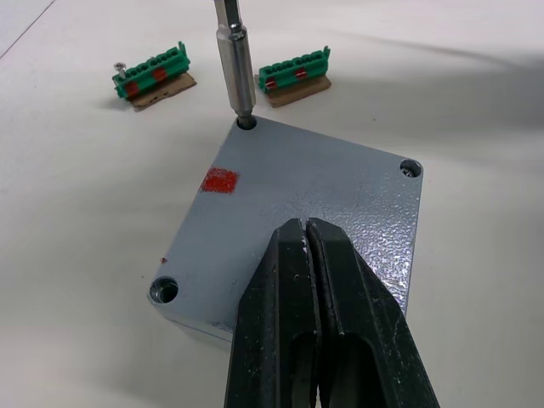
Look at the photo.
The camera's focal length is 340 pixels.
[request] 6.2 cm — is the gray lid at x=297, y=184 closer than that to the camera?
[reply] No
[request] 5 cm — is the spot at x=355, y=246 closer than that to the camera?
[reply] No
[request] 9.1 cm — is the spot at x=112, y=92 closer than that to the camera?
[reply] No
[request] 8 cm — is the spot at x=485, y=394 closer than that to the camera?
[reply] No
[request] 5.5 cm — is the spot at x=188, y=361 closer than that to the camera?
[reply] No
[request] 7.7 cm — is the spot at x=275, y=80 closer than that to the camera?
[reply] No
